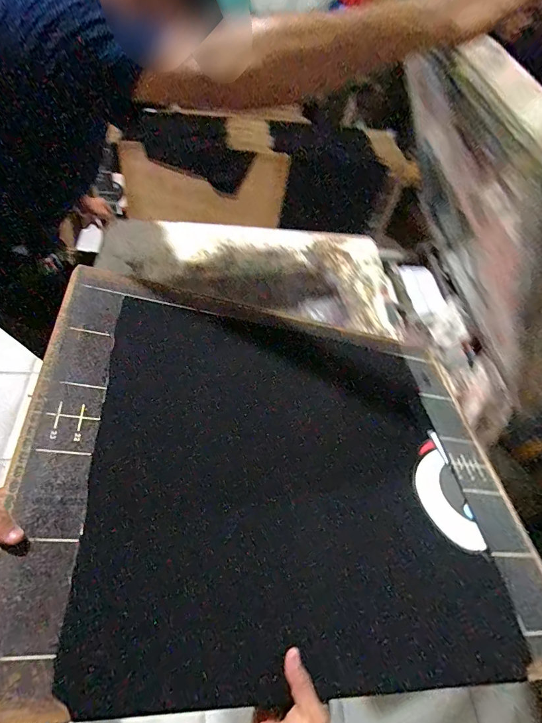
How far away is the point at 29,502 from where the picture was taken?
38.5 cm

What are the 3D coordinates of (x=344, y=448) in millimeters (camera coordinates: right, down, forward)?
(110, 133, 600)

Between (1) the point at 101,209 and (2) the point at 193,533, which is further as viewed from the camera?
(1) the point at 101,209

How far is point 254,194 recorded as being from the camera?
203.8cm

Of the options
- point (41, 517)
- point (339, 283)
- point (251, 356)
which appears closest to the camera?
point (41, 517)

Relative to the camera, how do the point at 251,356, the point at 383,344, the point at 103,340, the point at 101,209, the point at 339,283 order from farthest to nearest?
the point at 101,209 → the point at 339,283 → the point at 383,344 → the point at 251,356 → the point at 103,340

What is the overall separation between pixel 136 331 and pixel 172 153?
61.78 inches

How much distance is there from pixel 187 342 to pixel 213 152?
1622 mm

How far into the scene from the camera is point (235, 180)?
78.73 inches

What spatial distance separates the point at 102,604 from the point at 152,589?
0.053 m

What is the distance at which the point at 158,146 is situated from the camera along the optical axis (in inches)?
68.23

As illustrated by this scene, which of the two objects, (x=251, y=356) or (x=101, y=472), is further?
(x=251, y=356)

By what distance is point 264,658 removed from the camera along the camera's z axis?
1.297ft

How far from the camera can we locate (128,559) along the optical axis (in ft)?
1.304

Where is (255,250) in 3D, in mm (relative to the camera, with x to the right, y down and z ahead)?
(-54, -331, 1101)

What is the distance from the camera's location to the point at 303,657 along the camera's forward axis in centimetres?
39.8

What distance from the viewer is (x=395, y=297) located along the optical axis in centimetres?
108.7

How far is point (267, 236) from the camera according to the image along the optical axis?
1.128 m

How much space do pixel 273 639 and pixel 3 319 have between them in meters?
1.087

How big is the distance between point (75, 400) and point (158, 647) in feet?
1.000

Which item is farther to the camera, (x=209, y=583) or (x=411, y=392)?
(x=411, y=392)

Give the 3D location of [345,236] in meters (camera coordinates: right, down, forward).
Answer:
(0.224, -0.398, 1.225)

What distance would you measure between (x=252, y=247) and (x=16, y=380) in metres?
1.256
